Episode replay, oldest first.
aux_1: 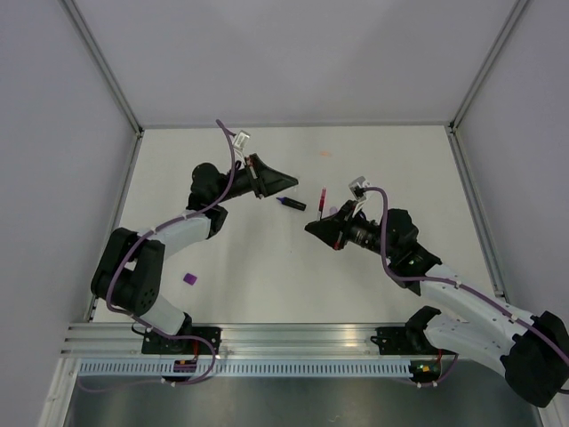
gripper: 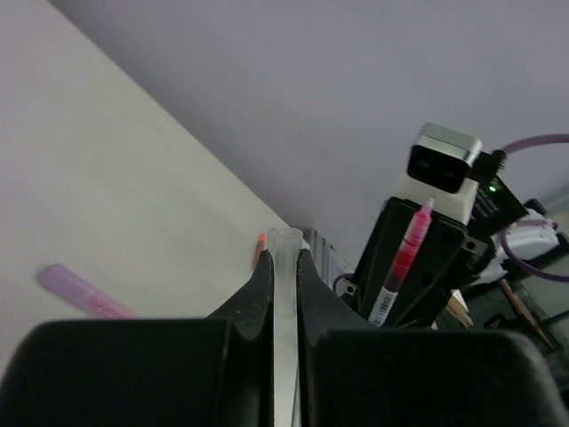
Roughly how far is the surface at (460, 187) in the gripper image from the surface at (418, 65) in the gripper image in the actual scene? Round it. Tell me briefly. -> Close to 50 centimeters.
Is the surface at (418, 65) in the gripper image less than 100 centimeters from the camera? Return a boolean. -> True
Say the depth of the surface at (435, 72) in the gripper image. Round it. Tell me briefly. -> 66 centimeters.
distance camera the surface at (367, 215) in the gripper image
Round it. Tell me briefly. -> The surface at (367, 215) in the gripper image sits about 83 centimeters away.
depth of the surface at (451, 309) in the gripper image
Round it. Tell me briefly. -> It's roughly 124 centimeters from the lens.
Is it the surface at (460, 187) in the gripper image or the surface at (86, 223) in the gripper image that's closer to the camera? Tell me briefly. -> The surface at (460, 187) in the gripper image is in front.
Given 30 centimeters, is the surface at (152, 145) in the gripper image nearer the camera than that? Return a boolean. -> False
